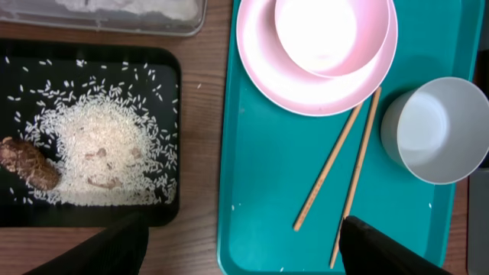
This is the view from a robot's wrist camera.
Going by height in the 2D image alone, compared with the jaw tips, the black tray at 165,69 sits higher.
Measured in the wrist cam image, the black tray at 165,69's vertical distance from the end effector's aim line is 1.8 cm up.
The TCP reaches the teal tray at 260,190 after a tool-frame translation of 1.9 cm right, 12.3 cm down and 17.8 cm forward.
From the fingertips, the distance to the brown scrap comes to 27.3 cm.
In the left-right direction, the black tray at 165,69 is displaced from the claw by 9.1 cm left.
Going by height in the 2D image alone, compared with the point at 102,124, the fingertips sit lower.
